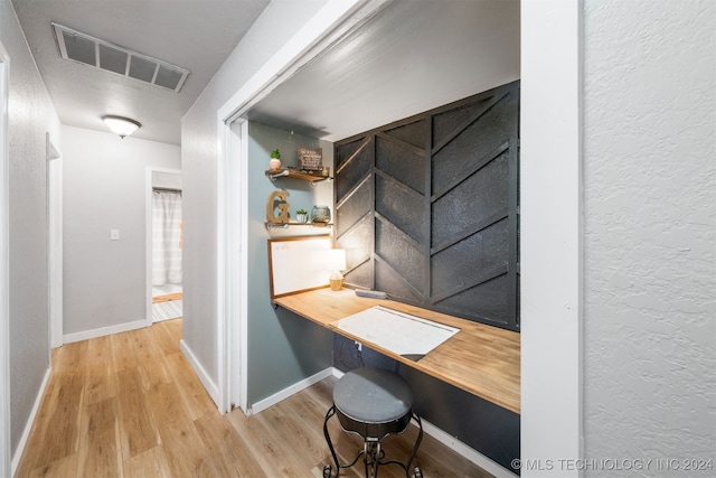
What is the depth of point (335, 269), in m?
2.197
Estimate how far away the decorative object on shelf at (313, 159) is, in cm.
203.9
